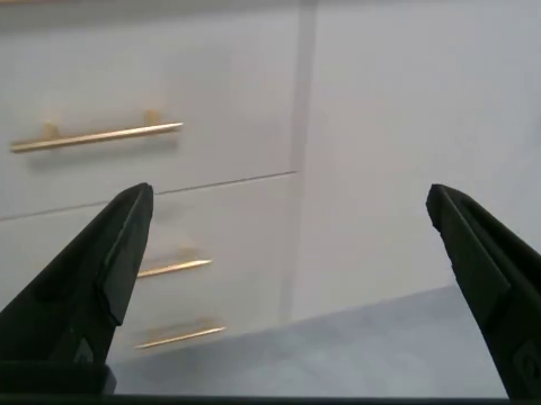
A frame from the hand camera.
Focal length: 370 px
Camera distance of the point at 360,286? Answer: Roughly 77.4 centimetres.
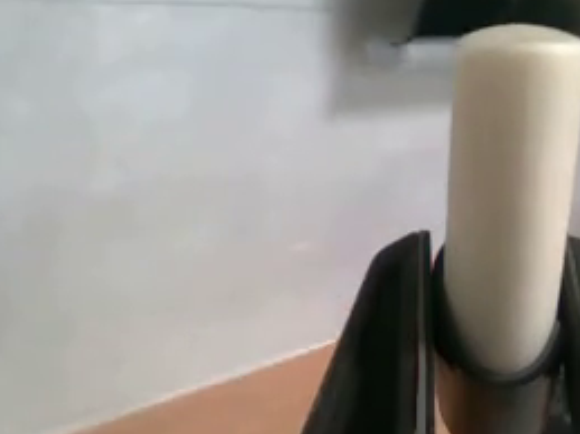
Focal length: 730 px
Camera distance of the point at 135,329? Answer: Roughly 78.3 centimetres.
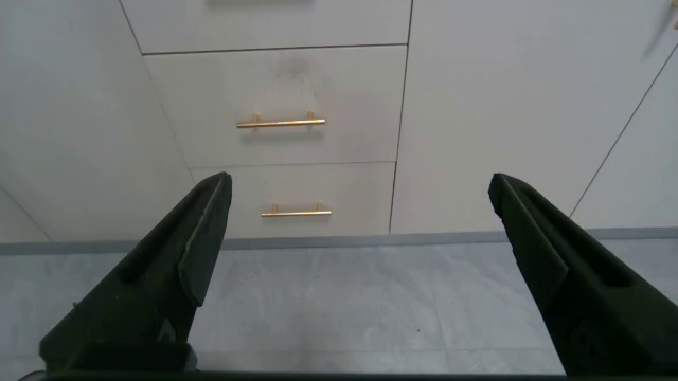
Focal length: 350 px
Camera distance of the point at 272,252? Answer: Roughly 93.1 centimetres.
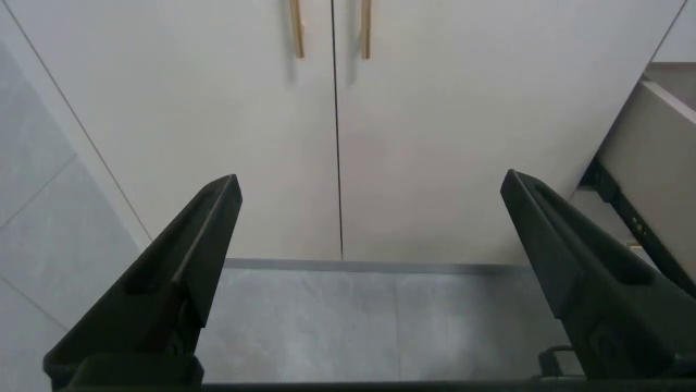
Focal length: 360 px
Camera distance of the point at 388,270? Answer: Roughly 90.8 centimetres.
